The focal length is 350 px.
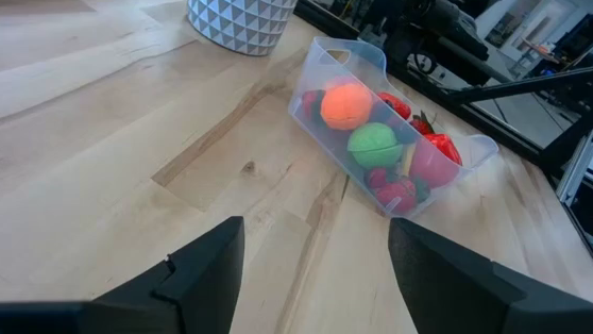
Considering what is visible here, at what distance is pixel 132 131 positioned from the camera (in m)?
0.211

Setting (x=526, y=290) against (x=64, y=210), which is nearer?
(x=526, y=290)

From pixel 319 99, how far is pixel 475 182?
22.7 centimetres

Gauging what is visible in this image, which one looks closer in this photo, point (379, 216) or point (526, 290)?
point (526, 290)

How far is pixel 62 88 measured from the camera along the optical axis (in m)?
0.209

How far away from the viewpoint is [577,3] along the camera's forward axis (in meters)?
3.242

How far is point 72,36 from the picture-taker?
24.4 centimetres

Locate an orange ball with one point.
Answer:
(346, 104)

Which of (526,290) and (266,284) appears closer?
(526,290)

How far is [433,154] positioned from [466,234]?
10.5 cm

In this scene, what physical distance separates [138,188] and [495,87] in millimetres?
631

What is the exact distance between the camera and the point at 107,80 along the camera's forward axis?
231mm

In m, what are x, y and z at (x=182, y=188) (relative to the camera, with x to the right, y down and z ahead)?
(-0.067, 0.013, 0.199)

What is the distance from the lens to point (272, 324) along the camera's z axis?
169 mm

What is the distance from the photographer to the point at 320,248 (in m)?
0.214

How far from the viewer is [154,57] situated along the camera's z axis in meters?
0.268

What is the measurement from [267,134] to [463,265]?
206 mm

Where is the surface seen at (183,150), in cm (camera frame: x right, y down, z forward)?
(-7.3, -1.1, 21.9)
